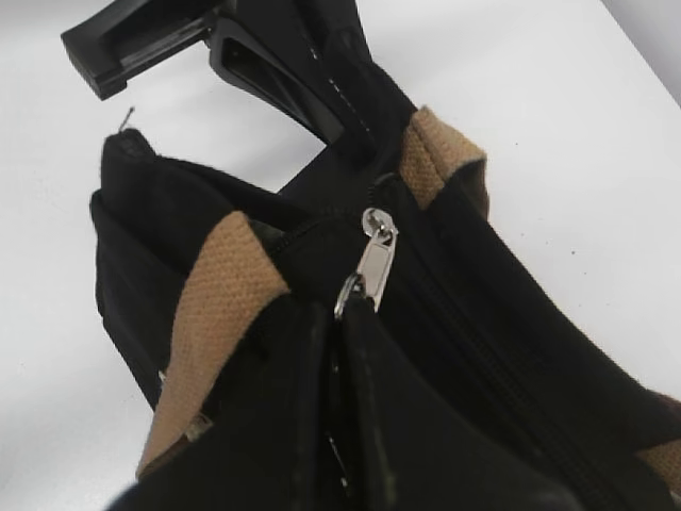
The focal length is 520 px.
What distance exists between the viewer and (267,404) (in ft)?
0.256

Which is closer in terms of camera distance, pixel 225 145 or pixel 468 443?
pixel 468 443

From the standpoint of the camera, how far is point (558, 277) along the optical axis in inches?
13.51

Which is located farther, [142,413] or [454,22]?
[454,22]

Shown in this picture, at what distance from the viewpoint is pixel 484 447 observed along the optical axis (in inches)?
2.63

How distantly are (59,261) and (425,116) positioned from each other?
0.841ft

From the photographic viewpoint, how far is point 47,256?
327 millimetres

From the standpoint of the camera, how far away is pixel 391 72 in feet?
1.243

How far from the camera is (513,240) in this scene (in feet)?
1.142

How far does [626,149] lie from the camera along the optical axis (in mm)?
374

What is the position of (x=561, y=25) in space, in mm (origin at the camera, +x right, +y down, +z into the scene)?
(166, -161, 401)

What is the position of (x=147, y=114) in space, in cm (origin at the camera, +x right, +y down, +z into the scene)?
(-13.3, -8.3, 35.8)

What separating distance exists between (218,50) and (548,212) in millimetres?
248

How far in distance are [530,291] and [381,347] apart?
0.238 feet

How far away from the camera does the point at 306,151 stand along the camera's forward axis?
35.8cm
